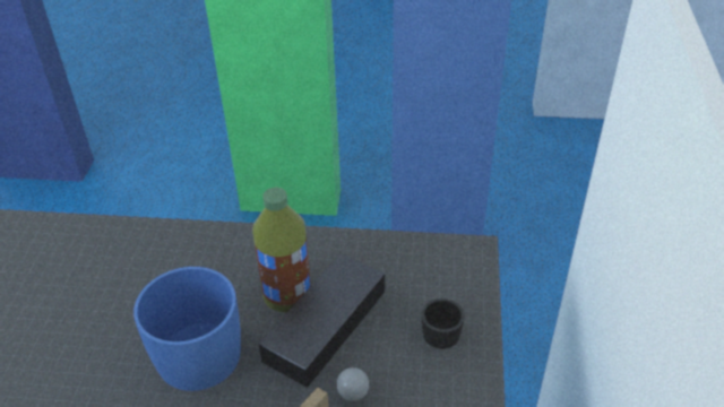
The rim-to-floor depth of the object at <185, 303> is 10 cm.
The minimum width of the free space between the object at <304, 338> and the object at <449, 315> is 7 cm.
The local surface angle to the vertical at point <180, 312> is 6°.
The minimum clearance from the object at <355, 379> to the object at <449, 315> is 10 cm.
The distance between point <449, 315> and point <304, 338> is 20 cm.
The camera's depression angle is 43°.
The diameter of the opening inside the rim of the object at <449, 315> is 5 cm.
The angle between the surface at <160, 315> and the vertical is 4°.
